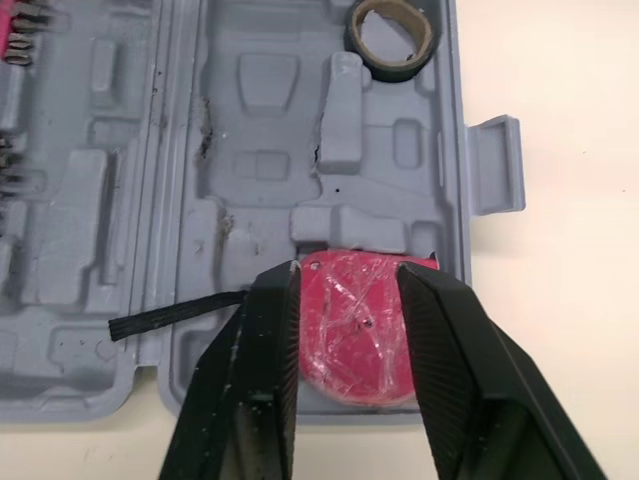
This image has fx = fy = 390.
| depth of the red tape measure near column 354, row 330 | 148 mm |
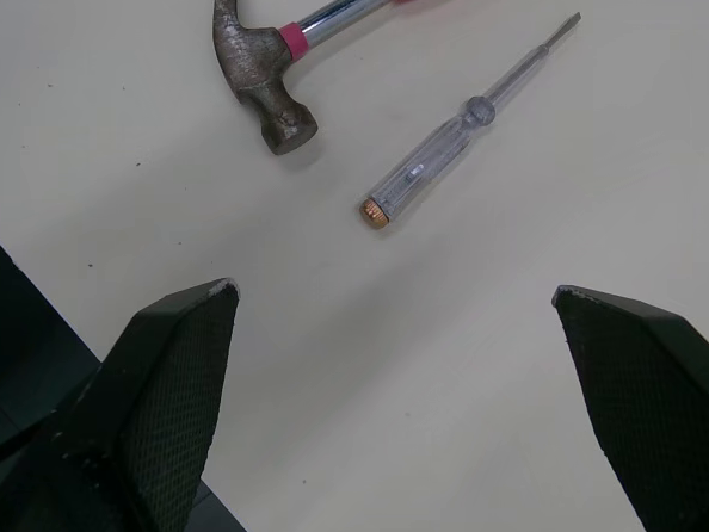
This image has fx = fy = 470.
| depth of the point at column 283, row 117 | 184 mm |
